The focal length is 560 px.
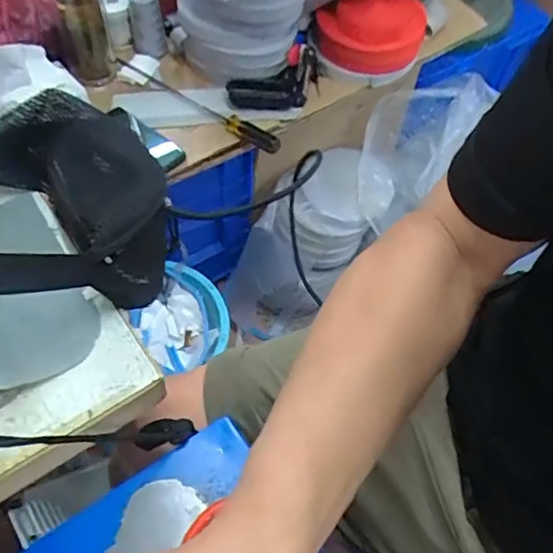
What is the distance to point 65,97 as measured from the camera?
47.0cm

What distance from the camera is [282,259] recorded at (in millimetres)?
1133

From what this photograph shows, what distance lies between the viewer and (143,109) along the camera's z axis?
930mm

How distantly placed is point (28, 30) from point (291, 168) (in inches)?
21.32

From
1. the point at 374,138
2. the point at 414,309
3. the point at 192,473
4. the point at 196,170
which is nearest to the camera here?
the point at 414,309

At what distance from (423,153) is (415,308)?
3.214 ft

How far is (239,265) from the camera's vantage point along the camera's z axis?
119.5 centimetres

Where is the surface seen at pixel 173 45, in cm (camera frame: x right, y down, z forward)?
(-19.6, -44.0, 106.9)

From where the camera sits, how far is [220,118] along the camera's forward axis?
3.113 ft

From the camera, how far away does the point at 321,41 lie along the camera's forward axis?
3.296ft

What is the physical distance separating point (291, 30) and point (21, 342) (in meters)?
0.83

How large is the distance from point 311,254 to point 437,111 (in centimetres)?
45.7

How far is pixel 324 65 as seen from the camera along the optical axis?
100.2 centimetres

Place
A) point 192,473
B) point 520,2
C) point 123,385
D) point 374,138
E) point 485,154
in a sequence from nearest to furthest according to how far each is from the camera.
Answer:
point 485,154, point 123,385, point 192,473, point 374,138, point 520,2

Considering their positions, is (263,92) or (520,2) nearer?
(263,92)

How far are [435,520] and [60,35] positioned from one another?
993 mm

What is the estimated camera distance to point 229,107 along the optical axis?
0.94m

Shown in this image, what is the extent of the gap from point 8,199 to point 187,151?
0.43 meters

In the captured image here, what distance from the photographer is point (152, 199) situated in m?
0.44

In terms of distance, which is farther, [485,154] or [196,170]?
[196,170]

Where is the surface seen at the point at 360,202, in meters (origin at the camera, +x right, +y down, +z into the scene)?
(0.169, -0.149, 1.122)

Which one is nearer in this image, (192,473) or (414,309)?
(414,309)

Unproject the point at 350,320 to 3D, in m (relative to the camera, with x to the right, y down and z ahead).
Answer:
(0.040, 0.024, 0.304)
